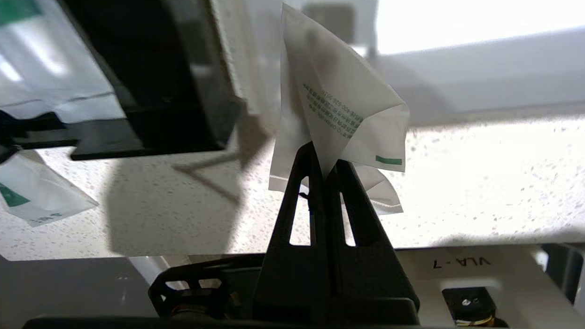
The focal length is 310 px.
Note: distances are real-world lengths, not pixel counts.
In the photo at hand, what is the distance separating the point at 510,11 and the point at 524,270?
0.279 metres

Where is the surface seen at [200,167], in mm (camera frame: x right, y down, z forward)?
(-69, 2, 231)

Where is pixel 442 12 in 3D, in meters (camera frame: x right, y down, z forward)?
(0.084, -0.086, 0.169)

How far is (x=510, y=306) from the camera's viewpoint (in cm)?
29.3

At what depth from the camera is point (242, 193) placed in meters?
0.245

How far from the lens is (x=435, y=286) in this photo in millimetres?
323

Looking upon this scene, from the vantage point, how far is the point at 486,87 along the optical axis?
19.0cm

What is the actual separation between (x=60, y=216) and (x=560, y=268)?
1.787ft

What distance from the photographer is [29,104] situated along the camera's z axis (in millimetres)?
173

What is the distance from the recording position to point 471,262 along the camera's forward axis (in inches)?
13.33

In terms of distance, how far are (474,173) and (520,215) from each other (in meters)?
0.067

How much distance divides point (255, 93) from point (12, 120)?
145 mm

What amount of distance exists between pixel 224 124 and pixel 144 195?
0.134m

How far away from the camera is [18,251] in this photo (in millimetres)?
313

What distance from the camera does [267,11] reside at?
180mm

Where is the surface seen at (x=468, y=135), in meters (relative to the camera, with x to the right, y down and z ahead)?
(0.117, -0.019, 0.200)

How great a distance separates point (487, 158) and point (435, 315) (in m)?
0.176

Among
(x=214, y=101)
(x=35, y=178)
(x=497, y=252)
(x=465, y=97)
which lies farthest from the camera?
(x=497, y=252)

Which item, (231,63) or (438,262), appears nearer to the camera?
(231,63)

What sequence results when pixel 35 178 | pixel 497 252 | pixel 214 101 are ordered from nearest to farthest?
pixel 214 101, pixel 35 178, pixel 497 252

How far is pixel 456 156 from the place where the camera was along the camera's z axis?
21.1 centimetres

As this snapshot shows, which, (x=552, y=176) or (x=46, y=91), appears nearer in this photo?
(x=46, y=91)

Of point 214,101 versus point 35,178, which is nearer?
point 214,101
